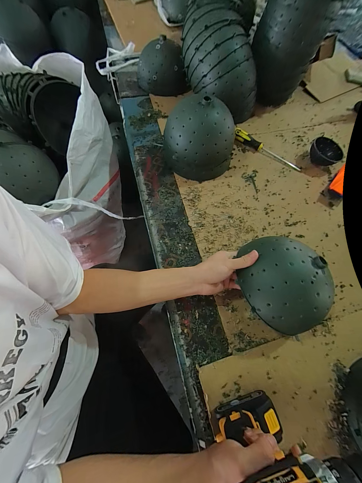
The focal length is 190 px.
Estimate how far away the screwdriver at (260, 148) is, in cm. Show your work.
Edge pixels: (235, 129), (300, 171)
Physical size across the view ≈ 25.8 cm
Apparent size = sqrt((300 - 235)^2 + (171 - 129)^2) = 77 px
Distance from the camera = focal length * physical size / apparent size = 190 * 25.8 / 77 = 63.7 cm
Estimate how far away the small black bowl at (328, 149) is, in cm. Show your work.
Edge pixels: (309, 151), (343, 151)
Physical size across the view ≈ 11.4 cm
Apparent size = 343 - 309 = 34 px
Distance from the camera = focal length * physical size / apparent size = 190 * 11.4 / 34 = 63.7 cm
